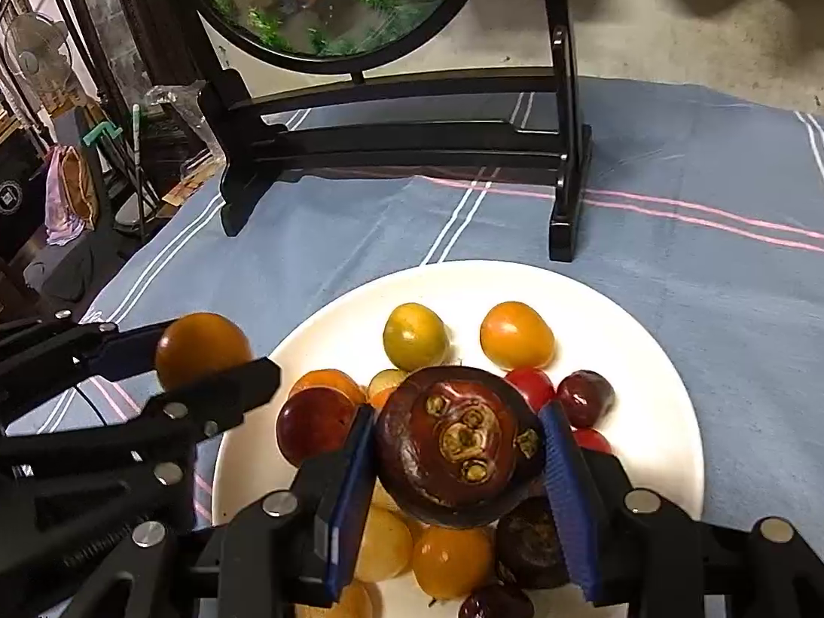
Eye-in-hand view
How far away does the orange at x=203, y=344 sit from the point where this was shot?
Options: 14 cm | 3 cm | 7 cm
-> 14 cm
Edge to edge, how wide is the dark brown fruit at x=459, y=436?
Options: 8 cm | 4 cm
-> 4 cm
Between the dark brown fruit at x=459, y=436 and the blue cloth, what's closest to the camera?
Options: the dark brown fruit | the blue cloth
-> the dark brown fruit
